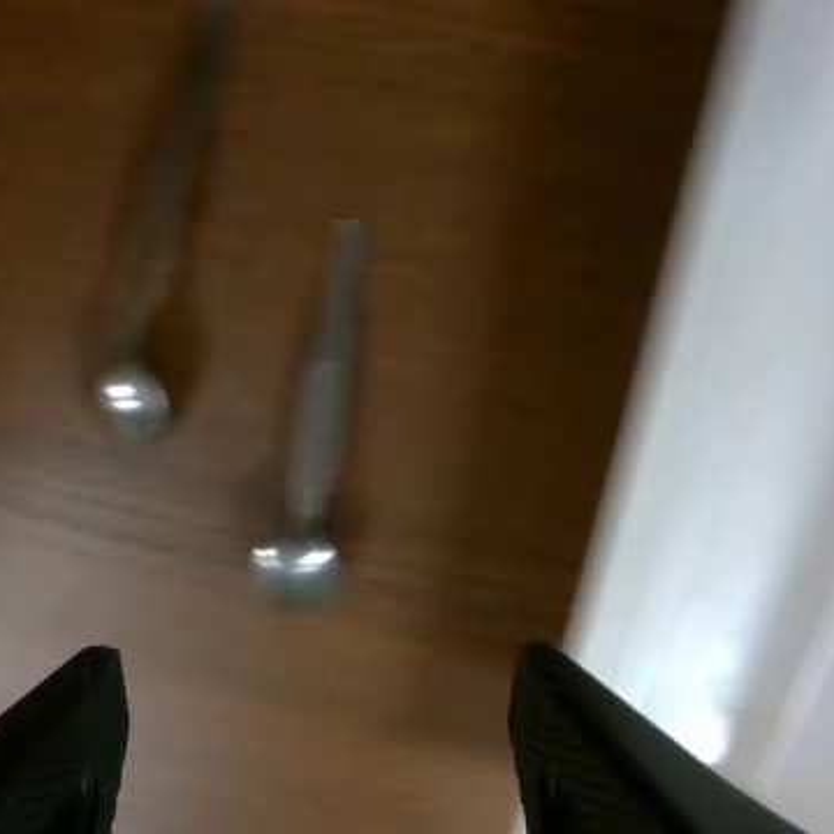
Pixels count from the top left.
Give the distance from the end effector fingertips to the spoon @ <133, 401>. 15.9 cm.
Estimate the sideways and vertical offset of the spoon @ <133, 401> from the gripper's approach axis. Left by 6.0 cm, then down by 2.8 cm.
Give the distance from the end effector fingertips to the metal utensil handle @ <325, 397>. 13.5 cm.
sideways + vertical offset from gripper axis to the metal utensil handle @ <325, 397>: Right by 0.1 cm, then down by 2.1 cm.
